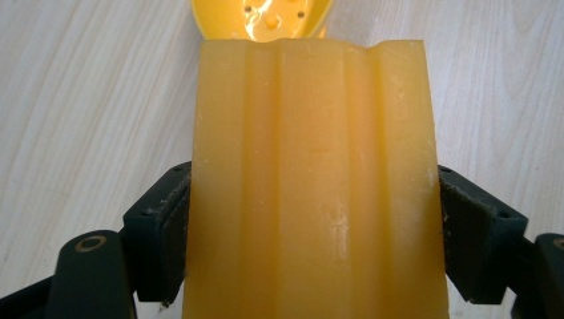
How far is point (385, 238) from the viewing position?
0.075 metres

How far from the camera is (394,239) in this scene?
75 mm

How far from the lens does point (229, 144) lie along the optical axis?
80 mm

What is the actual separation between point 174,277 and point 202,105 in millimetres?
46

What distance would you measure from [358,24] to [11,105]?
0.246 m

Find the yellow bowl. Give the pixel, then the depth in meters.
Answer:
(262, 19), 0.182 meters

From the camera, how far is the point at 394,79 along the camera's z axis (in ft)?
0.270

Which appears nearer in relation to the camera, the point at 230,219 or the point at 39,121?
the point at 230,219

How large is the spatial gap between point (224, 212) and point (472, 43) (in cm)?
19.2

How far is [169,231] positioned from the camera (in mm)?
69

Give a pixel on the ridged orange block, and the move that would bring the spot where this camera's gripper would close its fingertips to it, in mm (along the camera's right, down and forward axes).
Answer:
[313,185], offset (-1, -1, -37)

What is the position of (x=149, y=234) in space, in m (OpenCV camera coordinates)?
(-0.030, 0.017, 0.065)

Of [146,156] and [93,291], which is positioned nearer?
[93,291]

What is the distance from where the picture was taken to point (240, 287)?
0.074 m

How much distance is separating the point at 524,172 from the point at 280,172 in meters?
0.166

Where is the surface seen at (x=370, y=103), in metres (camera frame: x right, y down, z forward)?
(0.025, -0.016, 0.081)

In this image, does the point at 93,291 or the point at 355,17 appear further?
the point at 355,17

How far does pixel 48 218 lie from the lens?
18.4 cm

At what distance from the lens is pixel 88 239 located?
6.6 centimetres
